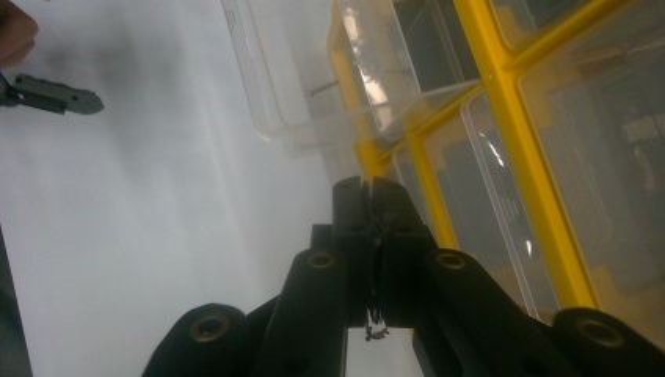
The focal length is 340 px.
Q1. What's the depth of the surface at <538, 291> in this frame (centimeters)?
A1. About 15.6 cm.

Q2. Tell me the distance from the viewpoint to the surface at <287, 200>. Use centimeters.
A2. About 34.0 cm.

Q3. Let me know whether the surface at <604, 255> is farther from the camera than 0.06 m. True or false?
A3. True.

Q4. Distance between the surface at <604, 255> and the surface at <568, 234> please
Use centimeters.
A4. About 1.4 cm.

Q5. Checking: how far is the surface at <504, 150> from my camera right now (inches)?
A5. About 6.2 in.

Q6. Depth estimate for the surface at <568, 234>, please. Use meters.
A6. About 0.141 m.

